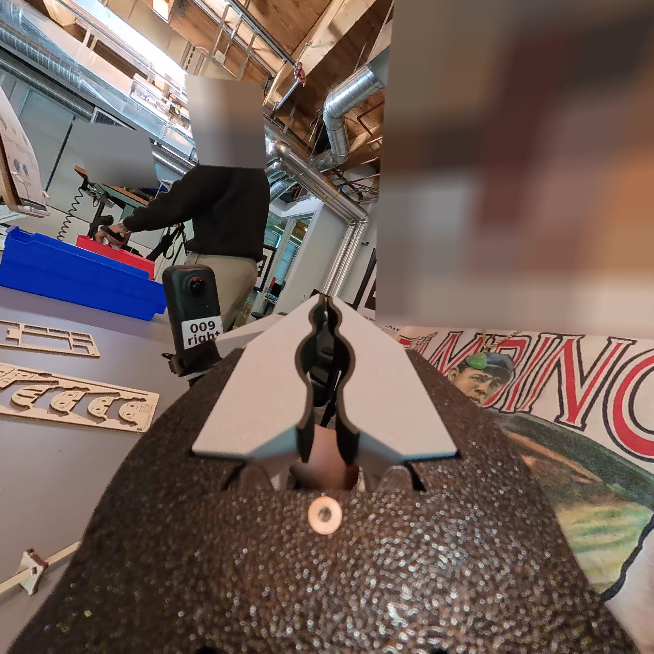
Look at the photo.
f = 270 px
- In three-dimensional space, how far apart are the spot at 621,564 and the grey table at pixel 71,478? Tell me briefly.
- It's about 0.374 m.
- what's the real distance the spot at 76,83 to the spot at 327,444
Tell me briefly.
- Roughly 6.797 m in a straight line.
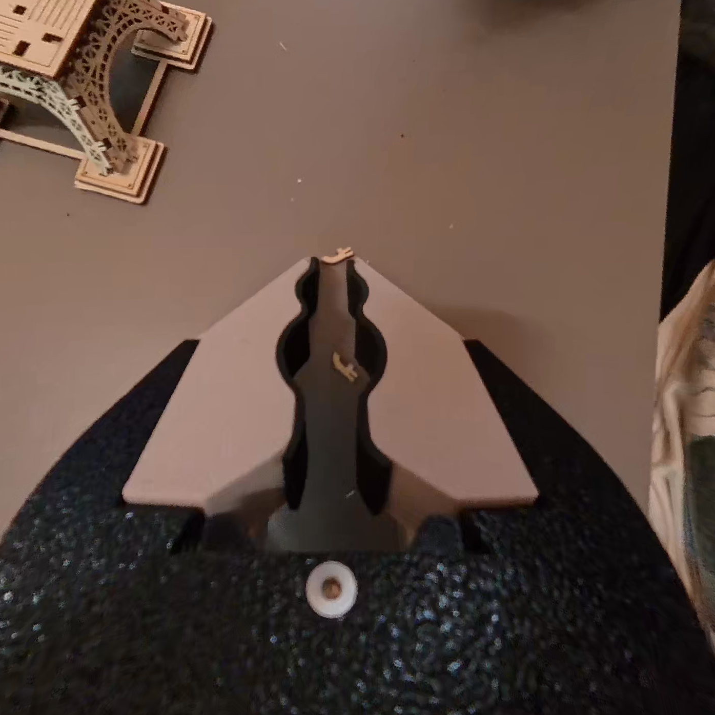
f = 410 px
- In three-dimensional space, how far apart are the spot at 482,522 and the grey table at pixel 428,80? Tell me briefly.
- It's about 0.171 m.
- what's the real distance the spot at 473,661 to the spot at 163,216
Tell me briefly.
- Roughly 0.152 m in a straight line.
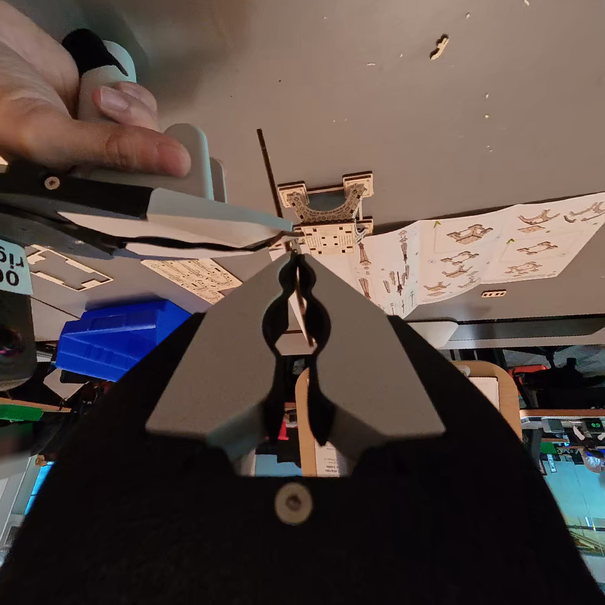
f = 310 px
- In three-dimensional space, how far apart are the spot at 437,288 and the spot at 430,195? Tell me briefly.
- It's about 0.161 m.
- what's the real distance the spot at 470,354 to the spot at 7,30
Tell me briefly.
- Roughly 1.305 m in a straight line.
